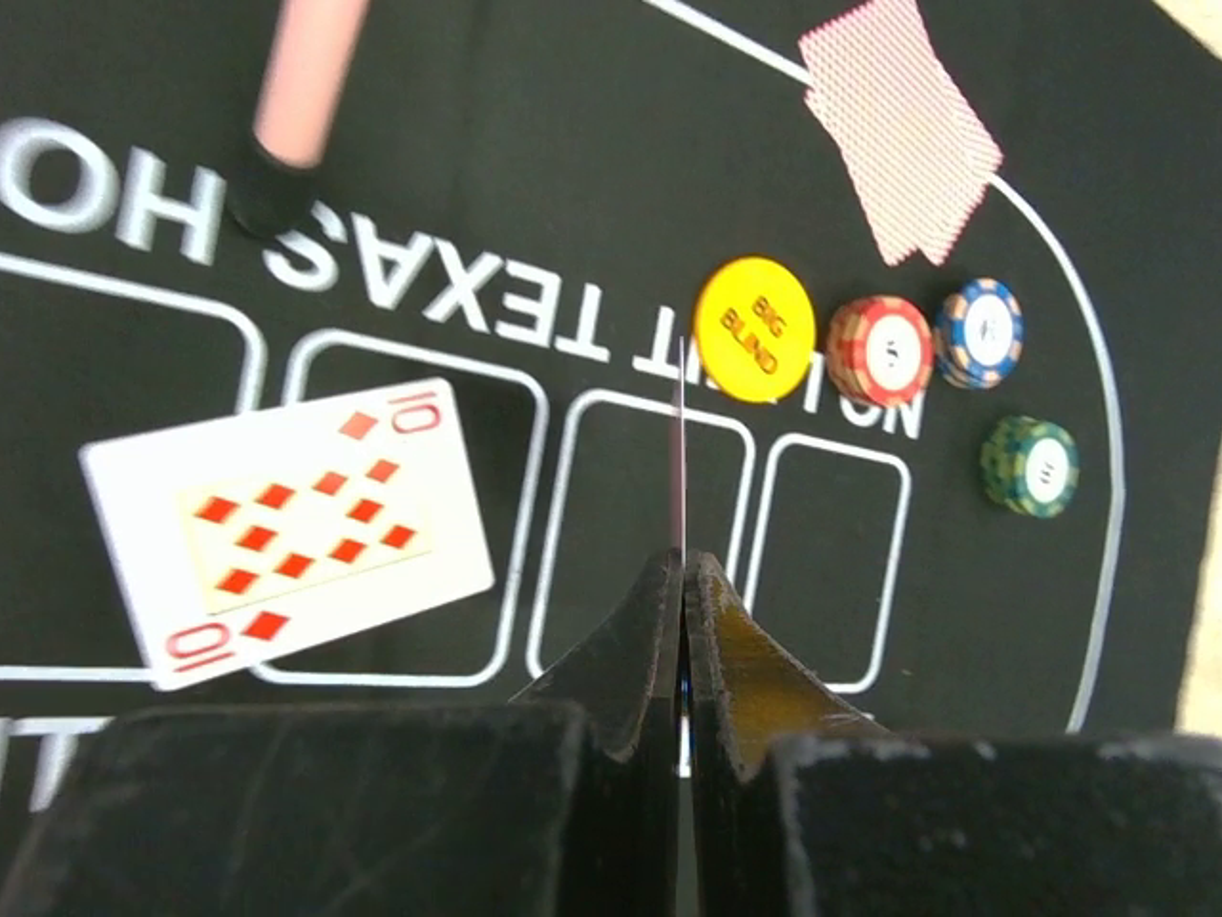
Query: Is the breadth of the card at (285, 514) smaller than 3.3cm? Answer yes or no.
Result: no
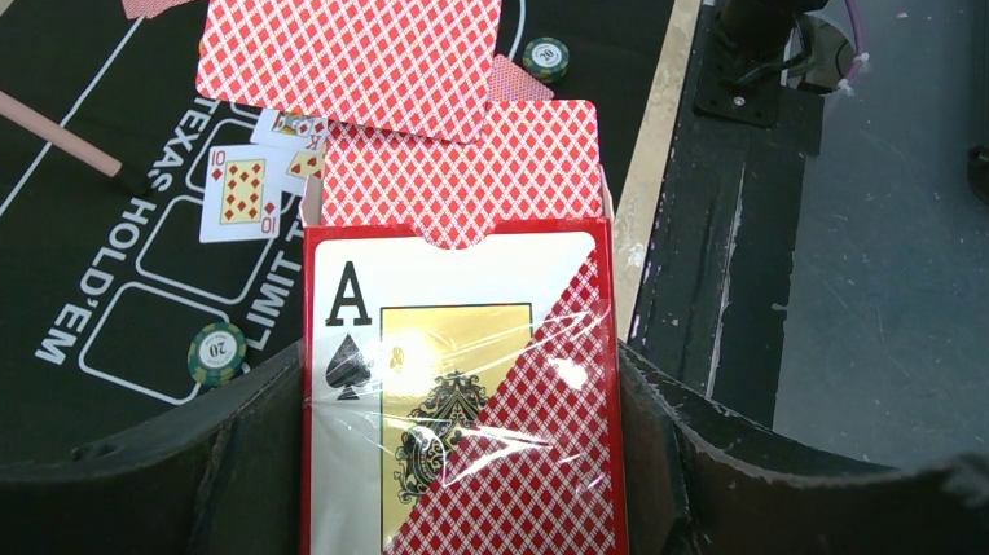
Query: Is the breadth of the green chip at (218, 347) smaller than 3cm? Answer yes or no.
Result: no
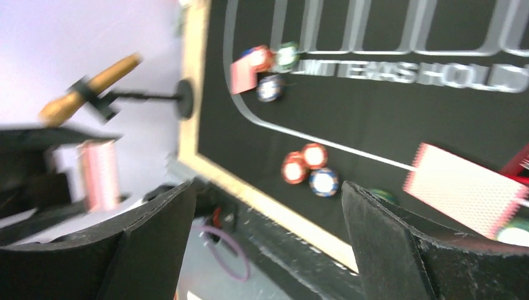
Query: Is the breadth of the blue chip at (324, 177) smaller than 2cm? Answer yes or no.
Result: no
